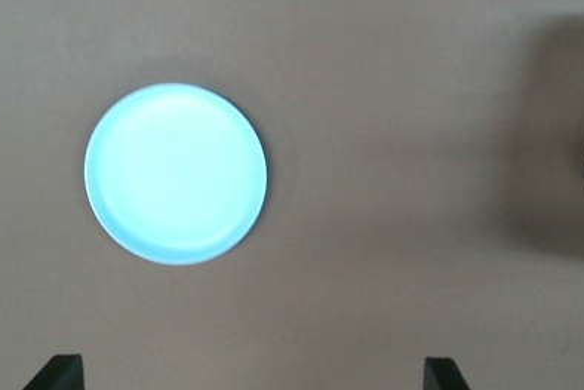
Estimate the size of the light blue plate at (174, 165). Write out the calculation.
Real size ≈ 18.8 cm
Edges: (175, 83), (175, 264)
Size in pixels = 264 - 83 = 181 px
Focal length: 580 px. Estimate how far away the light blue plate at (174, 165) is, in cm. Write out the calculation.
Distance from the camera = focal length * real size / size in pixels = 580 * 18.8 / 181 = 60.2 cm
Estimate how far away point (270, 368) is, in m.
0.641
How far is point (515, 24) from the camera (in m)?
0.585
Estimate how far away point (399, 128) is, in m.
0.601
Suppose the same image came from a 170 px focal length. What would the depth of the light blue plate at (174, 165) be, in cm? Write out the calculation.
Distance from the camera = focal length * real size / size in pixels = 170 * 18.8 / 181 = 17.7 cm
